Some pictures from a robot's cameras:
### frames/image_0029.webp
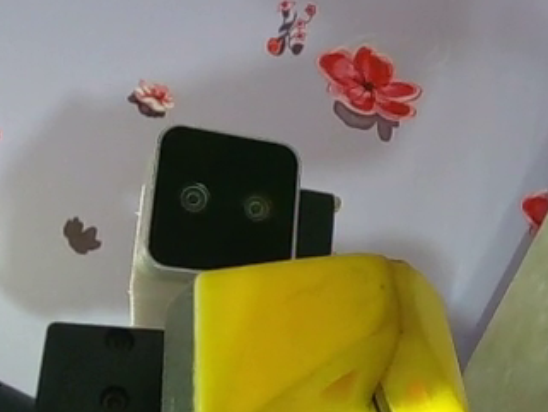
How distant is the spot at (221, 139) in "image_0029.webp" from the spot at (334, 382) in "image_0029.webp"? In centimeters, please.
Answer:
10.9 centimetres or so.
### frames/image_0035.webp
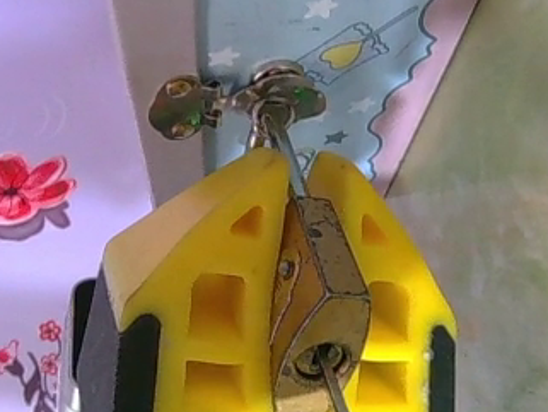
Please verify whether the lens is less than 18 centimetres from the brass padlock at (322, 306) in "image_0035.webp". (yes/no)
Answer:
yes
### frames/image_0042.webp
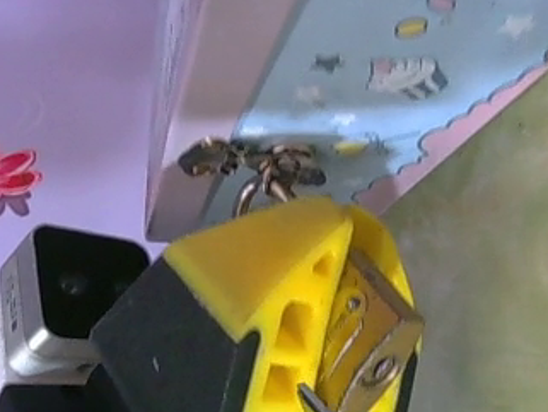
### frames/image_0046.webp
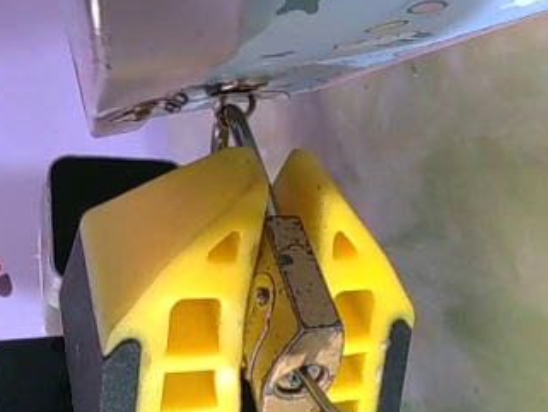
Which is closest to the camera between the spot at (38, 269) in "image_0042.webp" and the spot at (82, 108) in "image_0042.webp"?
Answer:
Looks like the spot at (38, 269) in "image_0042.webp".
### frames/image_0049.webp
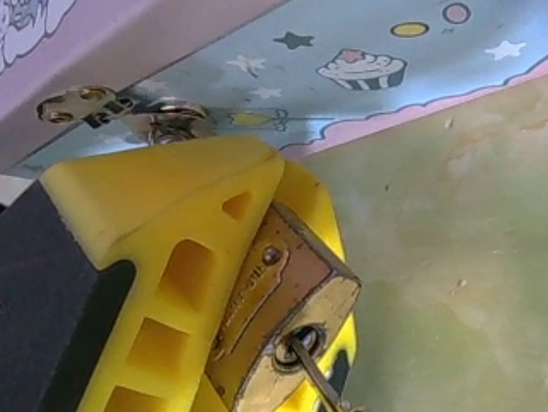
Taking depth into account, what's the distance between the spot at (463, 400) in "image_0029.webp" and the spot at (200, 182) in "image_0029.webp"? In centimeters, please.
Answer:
About 10.6 centimetres, straight-line.
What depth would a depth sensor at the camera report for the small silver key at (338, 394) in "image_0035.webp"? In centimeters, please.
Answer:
10.4 centimetres from the camera.
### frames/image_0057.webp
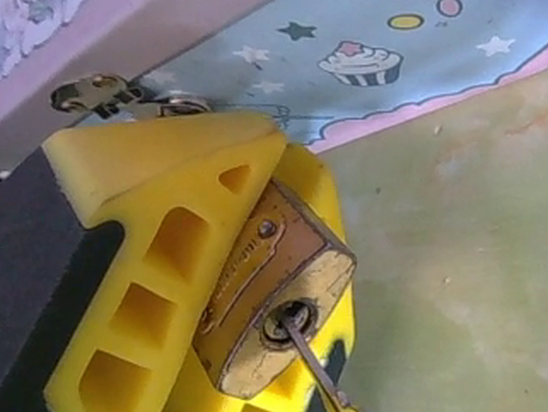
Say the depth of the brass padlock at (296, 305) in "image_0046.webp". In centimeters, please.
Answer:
About 10.7 centimetres from the camera.
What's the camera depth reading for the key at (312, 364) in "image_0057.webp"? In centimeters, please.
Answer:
10.6 centimetres, roughly.
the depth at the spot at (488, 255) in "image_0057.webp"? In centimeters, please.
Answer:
I'd say 13.5 centimetres.
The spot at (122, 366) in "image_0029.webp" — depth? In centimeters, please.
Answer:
Around 16.2 centimetres.
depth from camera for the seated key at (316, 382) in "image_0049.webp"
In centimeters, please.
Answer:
Approximately 11.0 centimetres.
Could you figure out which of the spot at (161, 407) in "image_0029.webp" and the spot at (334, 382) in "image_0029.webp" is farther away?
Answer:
The spot at (161, 407) in "image_0029.webp", it's more distant.
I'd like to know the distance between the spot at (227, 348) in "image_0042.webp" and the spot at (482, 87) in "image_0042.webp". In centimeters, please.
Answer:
It's about 8.0 centimetres.
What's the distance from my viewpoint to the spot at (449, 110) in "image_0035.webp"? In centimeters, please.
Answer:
That's 16.4 centimetres.
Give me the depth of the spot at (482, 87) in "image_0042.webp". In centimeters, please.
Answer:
It's 14.8 centimetres away.
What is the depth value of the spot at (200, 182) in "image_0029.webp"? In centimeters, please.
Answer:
19.0 centimetres or so.
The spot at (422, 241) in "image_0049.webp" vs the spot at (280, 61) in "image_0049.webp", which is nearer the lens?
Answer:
The spot at (280, 61) in "image_0049.webp", by the look of it.
